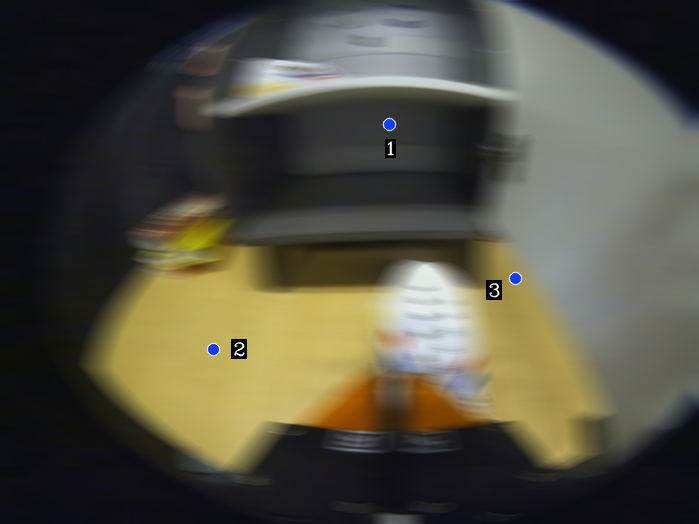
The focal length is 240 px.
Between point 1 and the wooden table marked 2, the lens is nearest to the wooden table marked 2.
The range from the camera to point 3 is 32.5 centimeters.
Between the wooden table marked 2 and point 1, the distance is 54.4 centimeters.
